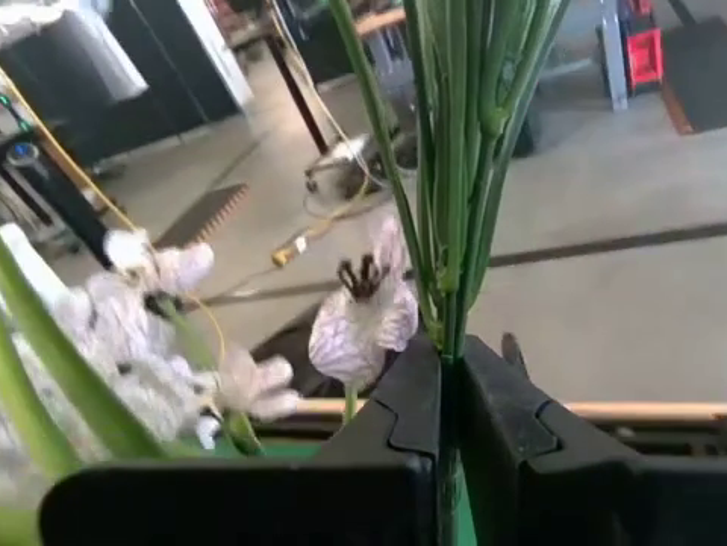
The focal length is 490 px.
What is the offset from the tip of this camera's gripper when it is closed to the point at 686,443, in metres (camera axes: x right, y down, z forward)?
(0.184, 0.087, 0.181)

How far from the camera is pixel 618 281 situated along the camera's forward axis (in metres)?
1.566

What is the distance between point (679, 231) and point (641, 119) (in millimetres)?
975

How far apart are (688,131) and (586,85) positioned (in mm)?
957

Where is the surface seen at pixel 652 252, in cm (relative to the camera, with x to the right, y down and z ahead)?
(99.2, -7.1, 160.0)

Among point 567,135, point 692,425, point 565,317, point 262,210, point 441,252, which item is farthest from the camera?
point 262,210

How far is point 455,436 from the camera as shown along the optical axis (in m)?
0.092

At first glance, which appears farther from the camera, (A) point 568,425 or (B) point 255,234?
(B) point 255,234

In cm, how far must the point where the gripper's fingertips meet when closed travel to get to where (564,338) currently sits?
151.3

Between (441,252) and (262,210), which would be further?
(262,210)

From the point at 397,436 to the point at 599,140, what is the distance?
8.637 feet

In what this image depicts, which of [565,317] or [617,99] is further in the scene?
[617,99]

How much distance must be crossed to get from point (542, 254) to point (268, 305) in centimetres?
133.0

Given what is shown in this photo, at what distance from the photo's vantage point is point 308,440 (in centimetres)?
44.2

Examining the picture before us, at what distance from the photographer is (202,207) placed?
13.196 ft

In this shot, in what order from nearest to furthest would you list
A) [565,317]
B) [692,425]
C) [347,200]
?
1. [692,425]
2. [565,317]
3. [347,200]

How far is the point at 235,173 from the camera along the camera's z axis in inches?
175.41

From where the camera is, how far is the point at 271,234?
3147mm

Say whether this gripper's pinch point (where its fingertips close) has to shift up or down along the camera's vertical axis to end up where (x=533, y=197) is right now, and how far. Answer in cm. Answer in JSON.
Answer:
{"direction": "up", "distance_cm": 36.2}

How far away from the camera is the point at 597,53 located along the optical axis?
99.79 inches

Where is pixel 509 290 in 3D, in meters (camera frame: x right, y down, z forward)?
(0.538, 0.064, 1.756)

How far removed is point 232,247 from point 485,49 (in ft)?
10.671

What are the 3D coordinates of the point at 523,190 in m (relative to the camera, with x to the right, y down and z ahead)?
(0.759, -0.391, 2.264)

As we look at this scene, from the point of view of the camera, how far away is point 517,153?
2.567 meters

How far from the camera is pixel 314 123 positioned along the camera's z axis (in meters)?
3.451

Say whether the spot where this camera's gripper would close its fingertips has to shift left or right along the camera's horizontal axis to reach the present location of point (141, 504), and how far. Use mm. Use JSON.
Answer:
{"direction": "left", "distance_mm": 35}

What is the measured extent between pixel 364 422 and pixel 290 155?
14.397 ft
